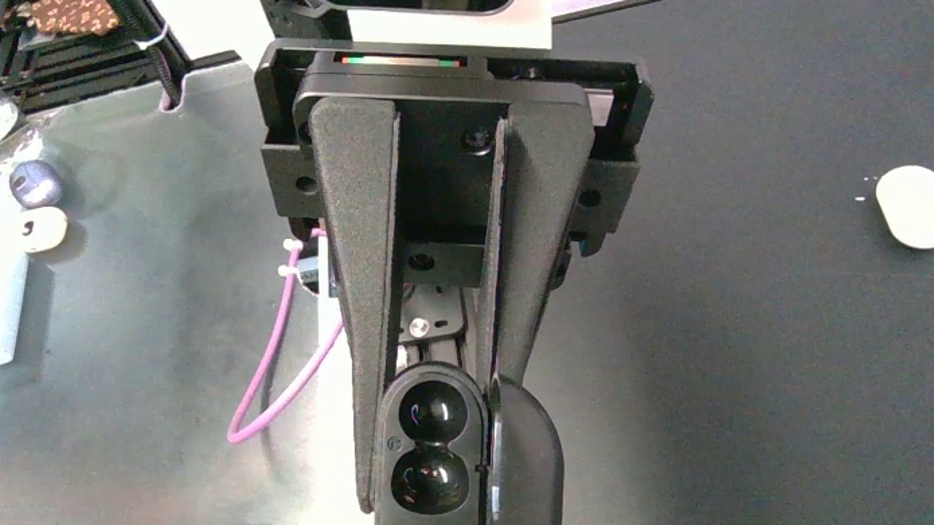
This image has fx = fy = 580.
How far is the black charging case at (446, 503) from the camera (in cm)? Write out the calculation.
Actual span: about 3.9 cm
Edges: (377, 502), (560, 506)
Apparent span = sqrt((560 - 377)^2 + (506 - 502)^2) = 183 px
Distance from the camera = focal length * actual span / apparent span = 580 * 3.9 / 183 = 12.4 cm
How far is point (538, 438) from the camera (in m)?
0.12
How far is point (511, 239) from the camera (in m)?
0.13
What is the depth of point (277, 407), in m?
0.45
